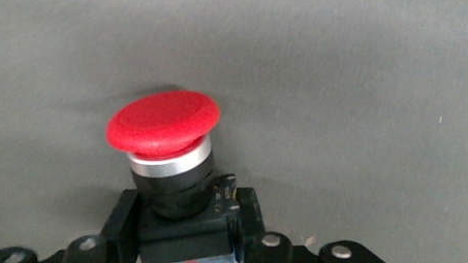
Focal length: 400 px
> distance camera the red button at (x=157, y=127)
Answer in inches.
5.1 in
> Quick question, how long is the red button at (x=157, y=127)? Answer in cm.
3.9 cm
